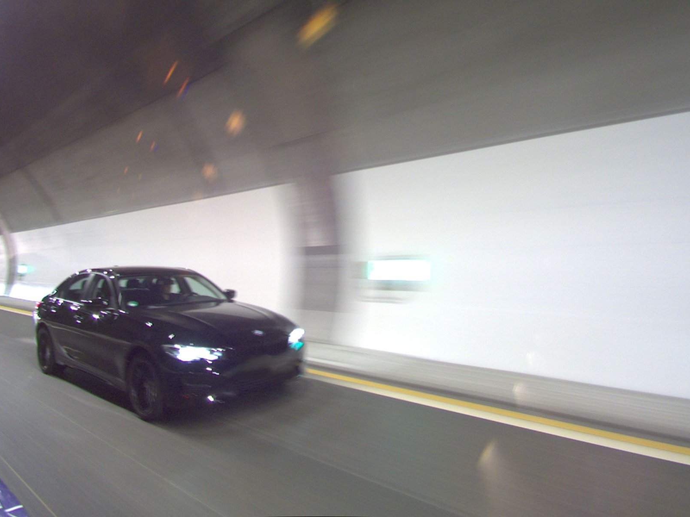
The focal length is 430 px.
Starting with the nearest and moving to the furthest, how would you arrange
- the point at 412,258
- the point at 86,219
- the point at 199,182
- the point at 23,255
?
1. the point at 412,258
2. the point at 199,182
3. the point at 86,219
4. the point at 23,255

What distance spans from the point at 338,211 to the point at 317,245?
0.82 metres

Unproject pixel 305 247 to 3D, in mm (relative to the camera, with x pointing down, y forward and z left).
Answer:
(-219, 8433, 780)

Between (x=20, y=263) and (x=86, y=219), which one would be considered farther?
(x=20, y=263)

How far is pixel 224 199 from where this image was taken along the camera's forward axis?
31.7 feet

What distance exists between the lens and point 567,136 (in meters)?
5.51

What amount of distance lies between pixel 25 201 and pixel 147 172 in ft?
31.8

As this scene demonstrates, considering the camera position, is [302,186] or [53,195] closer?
[302,186]

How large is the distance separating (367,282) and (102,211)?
10134 mm

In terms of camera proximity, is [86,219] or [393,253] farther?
[86,219]

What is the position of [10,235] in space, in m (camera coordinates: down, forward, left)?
(-1.05, 19.64, 15.96)

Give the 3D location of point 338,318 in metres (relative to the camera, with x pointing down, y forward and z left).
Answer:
(1.06, 7.79, 0.12)

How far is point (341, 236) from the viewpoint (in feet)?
25.9

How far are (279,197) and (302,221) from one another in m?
0.74

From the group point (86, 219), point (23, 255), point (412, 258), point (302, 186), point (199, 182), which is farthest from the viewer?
point (23, 255)

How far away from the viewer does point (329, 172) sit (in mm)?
7749

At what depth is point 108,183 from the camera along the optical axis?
12.4 meters

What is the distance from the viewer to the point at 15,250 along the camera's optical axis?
1977 centimetres

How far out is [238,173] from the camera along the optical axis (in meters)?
9.12

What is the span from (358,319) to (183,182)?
19.1ft

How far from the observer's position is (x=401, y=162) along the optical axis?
684cm

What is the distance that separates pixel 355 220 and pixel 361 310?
5.09ft

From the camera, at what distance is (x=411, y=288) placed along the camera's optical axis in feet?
22.9
